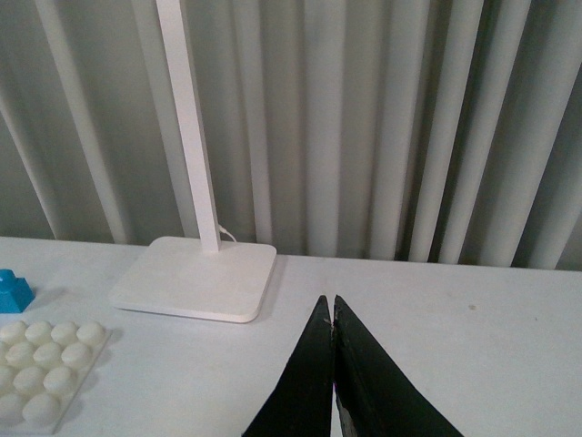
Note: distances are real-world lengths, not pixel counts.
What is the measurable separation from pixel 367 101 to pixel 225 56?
210 mm

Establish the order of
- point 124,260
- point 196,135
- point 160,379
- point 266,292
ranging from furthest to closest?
point 124,260, point 266,292, point 196,135, point 160,379

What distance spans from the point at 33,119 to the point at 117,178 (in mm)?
157

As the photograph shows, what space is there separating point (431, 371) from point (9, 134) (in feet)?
2.326

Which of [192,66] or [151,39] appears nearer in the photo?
[192,66]

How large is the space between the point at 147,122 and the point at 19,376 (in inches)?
14.99

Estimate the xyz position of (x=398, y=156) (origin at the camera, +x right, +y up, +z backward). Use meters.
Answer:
(0.151, 0.094, -0.510)

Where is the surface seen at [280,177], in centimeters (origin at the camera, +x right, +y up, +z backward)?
(-1.7, 7.2, -58.5)

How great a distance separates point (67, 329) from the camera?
418mm

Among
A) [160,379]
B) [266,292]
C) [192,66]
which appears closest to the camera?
[160,379]

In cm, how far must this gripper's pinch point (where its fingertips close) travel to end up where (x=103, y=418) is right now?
35.8

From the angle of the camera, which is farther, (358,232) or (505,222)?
(358,232)

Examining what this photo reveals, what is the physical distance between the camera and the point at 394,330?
44.4 cm

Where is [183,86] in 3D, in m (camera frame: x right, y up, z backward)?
(-0.129, 0.162, -0.429)

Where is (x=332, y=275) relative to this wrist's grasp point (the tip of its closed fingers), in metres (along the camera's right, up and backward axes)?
(0.054, -0.056, -0.443)

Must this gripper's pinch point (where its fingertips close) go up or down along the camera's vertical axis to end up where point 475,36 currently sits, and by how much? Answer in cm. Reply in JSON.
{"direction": "up", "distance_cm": 23.3}

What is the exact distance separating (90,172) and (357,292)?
0.490 meters

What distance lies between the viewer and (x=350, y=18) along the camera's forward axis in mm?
455

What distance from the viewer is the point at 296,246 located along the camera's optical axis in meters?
0.650

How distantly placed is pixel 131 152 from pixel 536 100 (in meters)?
0.592

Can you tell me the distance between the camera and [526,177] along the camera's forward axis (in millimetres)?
475

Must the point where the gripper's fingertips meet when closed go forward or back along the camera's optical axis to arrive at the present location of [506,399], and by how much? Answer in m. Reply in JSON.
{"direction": "forward", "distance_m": 0.263}

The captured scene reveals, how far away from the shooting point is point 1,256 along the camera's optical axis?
1.948ft

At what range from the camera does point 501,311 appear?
47.1 cm

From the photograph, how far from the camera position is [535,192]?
48.7 cm

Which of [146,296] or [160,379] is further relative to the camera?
[146,296]

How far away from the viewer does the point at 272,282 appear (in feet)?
1.728
